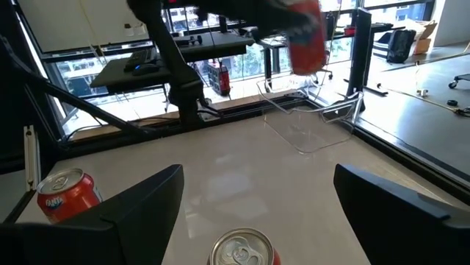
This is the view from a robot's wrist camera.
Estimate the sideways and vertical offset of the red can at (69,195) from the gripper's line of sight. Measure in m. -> 0.230 metres left, 0.127 metres down.
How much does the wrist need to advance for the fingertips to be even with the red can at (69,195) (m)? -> 0.160 metres.
